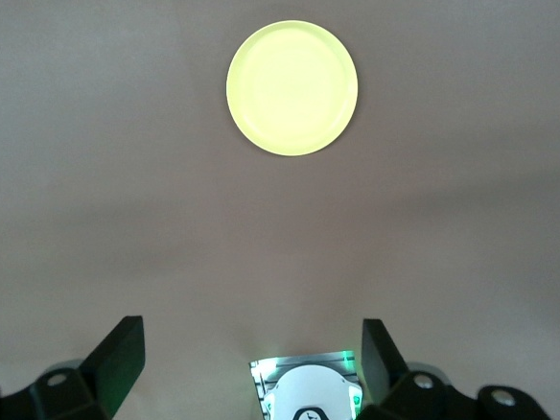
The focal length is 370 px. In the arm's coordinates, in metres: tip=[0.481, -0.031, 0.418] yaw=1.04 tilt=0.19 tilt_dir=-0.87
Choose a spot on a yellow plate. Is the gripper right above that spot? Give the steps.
Yellow plate: pixel (292, 81)
Going straight down, the gripper lands at: (288, 153)
Gap right in the picture ≈ 0.006 m
Gap up in the picture ≈ 0.104 m
Picture right, in the arm's axes = (cos(yaw), sin(yaw)) = (cos(1.04), sin(1.04)) = (0.506, 0.862)
Picture up, in the arm's axes = (-sin(yaw), cos(yaw)) = (-0.862, 0.506)
Move = gap right × picture right + gap up × picture up = 0.006 × (0.506, 0.862) + 0.104 × (-0.862, 0.506) = (-0.087, 0.058) m
Target = tip + move = (0.481, -0.031) + (-0.087, 0.058) = (0.394, 0.027) m
Length of the move = √((-0.087)² + 0.058²) = 0.105 m
Lined up (within 0.02 m)? 0.105 ≥ 0.02, so no
